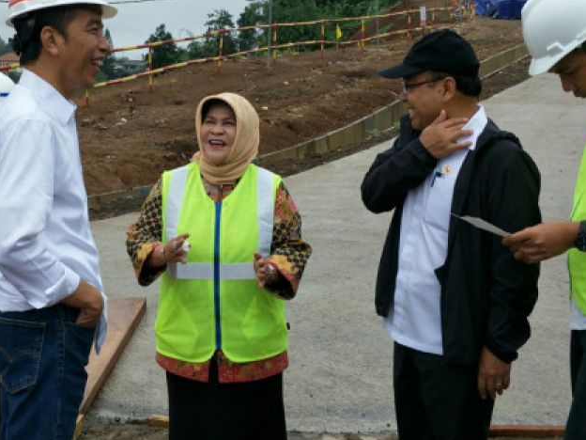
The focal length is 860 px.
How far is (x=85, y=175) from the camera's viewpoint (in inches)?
507

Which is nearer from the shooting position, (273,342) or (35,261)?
(35,261)

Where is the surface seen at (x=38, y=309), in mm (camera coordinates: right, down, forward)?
(-678, 240, 2239)

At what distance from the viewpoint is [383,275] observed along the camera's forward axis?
126 inches

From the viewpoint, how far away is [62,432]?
2.28 m

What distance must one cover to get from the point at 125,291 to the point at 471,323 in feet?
16.1

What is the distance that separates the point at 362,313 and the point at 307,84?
12953 millimetres

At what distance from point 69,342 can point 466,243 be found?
1336mm

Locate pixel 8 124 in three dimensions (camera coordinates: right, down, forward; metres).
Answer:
(-0.74, -0.25, 2.16)

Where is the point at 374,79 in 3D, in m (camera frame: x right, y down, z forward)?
(1.84, -3.23, 19.83)

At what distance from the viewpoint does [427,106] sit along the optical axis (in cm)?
306

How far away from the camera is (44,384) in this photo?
2248mm

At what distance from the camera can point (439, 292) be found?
2.99 metres

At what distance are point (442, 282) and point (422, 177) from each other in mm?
364

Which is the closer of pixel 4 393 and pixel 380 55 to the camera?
pixel 4 393

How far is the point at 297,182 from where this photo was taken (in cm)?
1199

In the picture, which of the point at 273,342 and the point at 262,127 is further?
the point at 262,127

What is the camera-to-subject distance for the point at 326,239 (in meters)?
8.98

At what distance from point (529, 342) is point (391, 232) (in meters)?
3.21

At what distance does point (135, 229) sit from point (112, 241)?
6050 millimetres

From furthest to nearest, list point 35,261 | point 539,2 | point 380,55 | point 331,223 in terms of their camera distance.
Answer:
1. point 380,55
2. point 331,223
3. point 539,2
4. point 35,261

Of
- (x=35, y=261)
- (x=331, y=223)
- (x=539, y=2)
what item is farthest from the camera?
(x=331, y=223)

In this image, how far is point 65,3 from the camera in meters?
2.25
